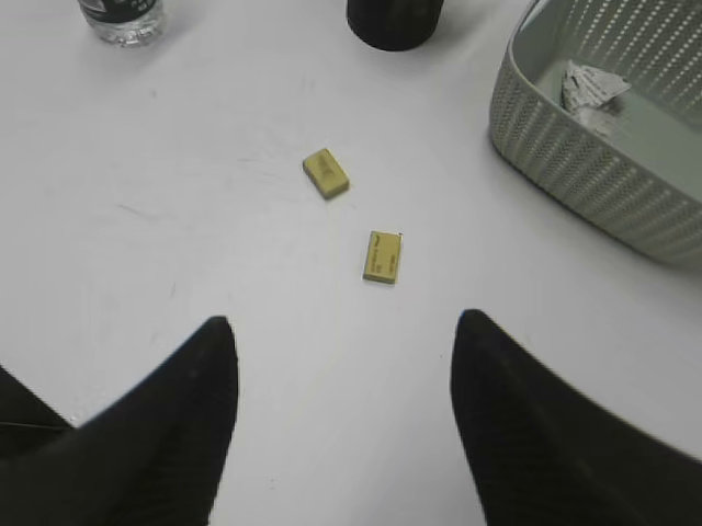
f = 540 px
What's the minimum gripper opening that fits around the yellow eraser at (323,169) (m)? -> roughly 0.021 metres
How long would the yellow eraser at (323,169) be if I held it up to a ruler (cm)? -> 3.3 centimetres or so.
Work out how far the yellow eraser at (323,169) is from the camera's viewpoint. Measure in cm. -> 37.4 centimetres or so.
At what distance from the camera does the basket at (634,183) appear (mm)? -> About 314 millimetres from the camera.
